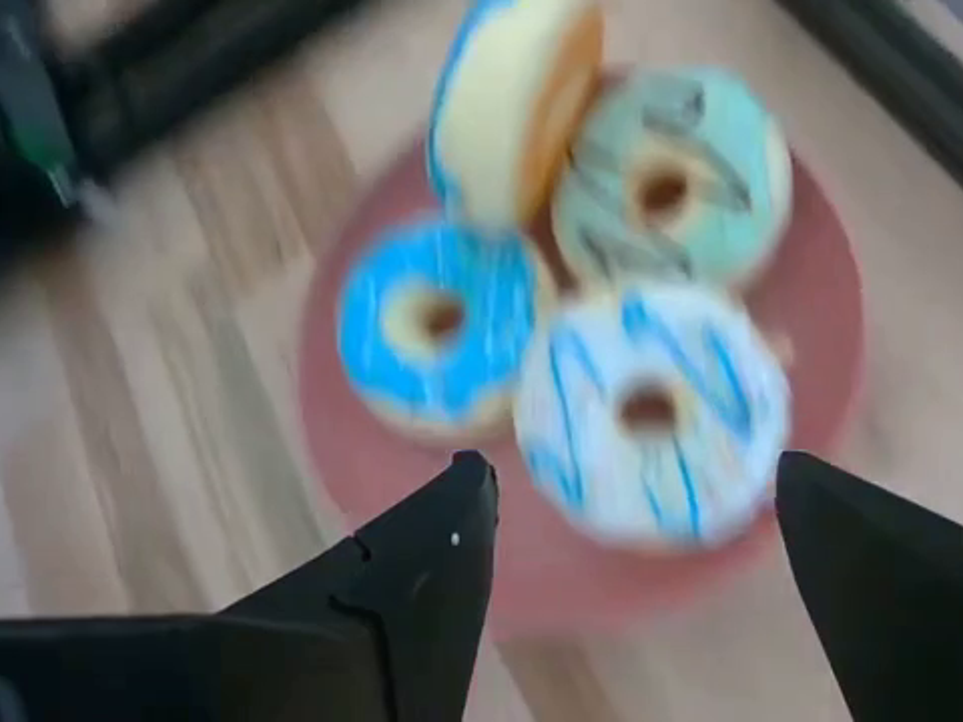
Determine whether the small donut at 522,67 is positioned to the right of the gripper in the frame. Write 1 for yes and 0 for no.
0
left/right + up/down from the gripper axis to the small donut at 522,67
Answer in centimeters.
2.6 centimeters left and 7.0 centimeters up.
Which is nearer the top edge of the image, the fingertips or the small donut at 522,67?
The small donut at 522,67.
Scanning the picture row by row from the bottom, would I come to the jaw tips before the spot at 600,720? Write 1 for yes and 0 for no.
0.
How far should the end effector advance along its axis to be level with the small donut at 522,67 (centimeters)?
About 10.9 centimeters.
